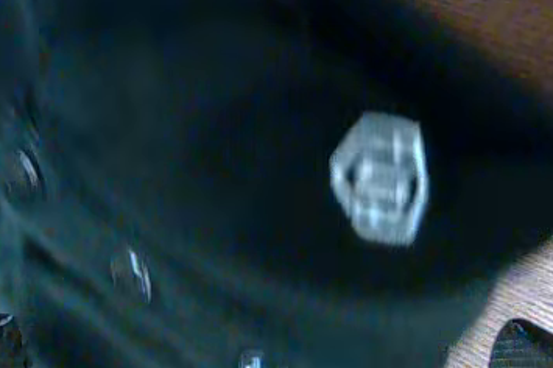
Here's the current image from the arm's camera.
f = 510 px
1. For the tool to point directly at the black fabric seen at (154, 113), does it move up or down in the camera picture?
up
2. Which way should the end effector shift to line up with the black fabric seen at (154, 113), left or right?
left
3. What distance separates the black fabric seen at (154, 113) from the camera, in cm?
about 15.4 centimeters
